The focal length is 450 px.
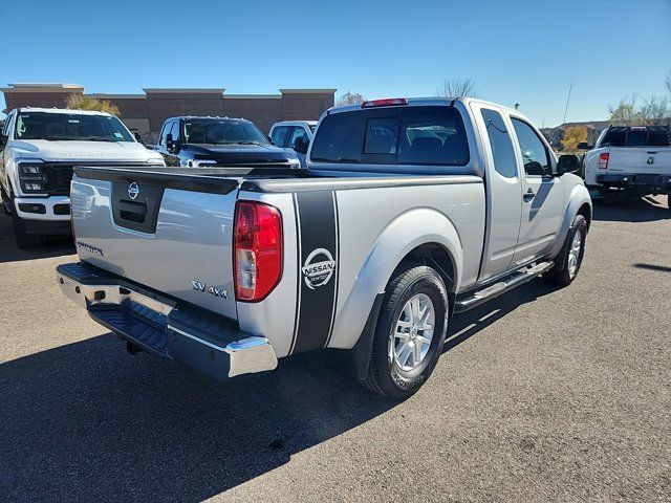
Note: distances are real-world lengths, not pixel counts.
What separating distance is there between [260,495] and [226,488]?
181mm

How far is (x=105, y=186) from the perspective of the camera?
2988 mm

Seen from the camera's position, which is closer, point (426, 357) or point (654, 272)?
point (426, 357)

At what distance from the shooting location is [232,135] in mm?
10109

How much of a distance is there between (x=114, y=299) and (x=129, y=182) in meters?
0.78

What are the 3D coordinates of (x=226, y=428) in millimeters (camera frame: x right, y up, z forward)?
(-669, -1089, 2799)

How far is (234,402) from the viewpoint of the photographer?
3.07 metres

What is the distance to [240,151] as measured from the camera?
8.78 m

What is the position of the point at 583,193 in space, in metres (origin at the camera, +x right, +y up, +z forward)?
(3.03, 0.71, 5.55)

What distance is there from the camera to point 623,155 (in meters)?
11.5

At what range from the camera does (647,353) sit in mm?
3852

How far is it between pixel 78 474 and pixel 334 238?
1.83 meters

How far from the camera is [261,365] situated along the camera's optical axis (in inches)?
85.4

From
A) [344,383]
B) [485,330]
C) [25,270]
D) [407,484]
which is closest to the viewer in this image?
[407,484]

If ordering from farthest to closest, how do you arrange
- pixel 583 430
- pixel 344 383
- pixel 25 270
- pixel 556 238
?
pixel 25 270
pixel 556 238
pixel 344 383
pixel 583 430

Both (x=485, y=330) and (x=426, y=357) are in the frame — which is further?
(x=485, y=330)

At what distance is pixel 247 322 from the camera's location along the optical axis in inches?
86.8

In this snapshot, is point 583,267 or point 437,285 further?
point 583,267

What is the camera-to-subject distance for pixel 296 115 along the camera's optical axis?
5056 cm

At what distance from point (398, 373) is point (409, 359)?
0.62 feet

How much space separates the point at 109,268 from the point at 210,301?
1150 mm

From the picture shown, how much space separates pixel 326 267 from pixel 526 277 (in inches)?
110

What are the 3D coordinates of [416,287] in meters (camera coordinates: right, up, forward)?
(0.53, -0.24, 2.96)
